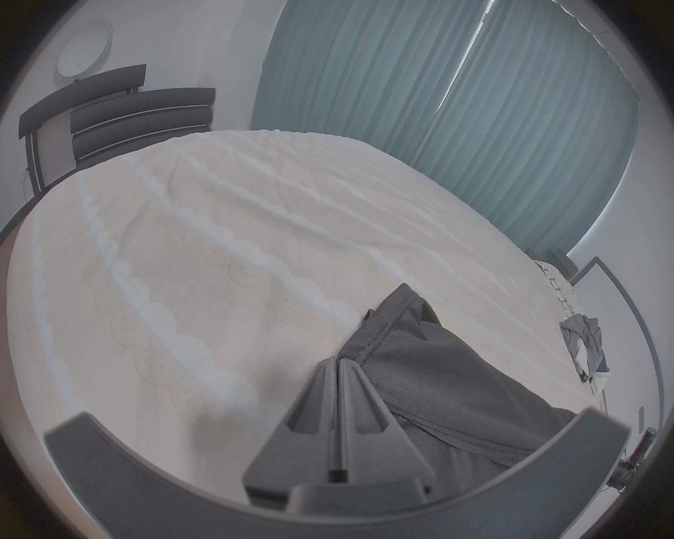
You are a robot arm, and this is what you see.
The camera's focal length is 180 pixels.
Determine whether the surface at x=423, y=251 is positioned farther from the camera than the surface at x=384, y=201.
no
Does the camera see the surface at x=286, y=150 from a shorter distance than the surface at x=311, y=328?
no
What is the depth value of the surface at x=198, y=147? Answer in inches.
Roughly 8.5 inches.
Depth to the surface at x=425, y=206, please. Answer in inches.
Roughly 16.6 inches from the viewpoint.
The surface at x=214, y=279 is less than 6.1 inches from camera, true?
yes
